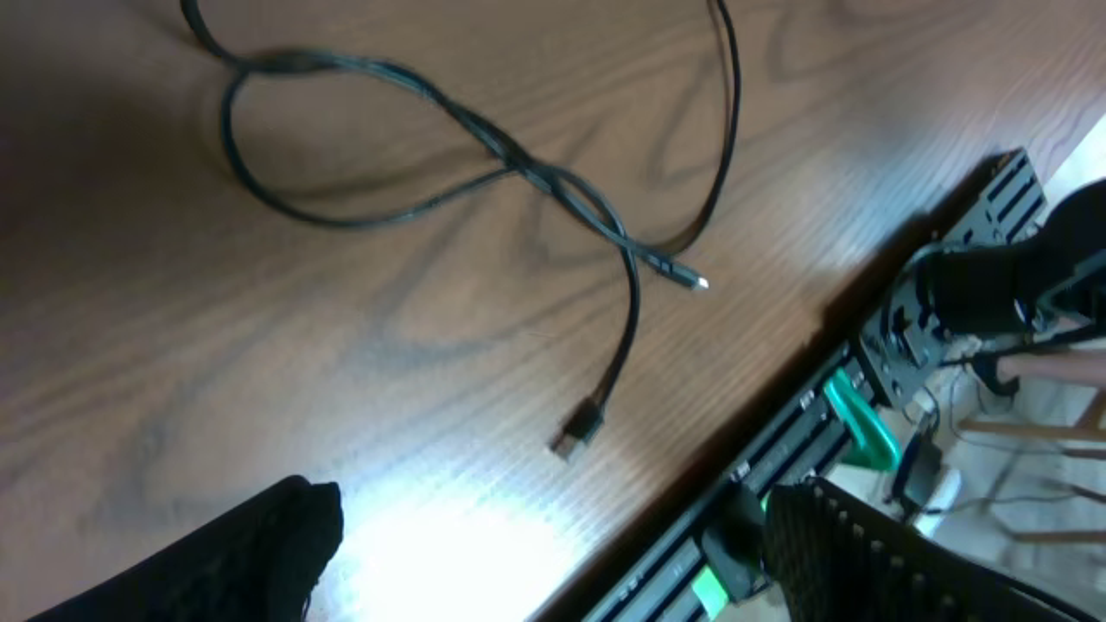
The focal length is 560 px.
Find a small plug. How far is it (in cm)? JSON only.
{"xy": [581, 425], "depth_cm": 30.7}
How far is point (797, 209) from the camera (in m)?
0.396
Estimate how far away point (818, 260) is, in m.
0.401
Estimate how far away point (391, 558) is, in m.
0.260
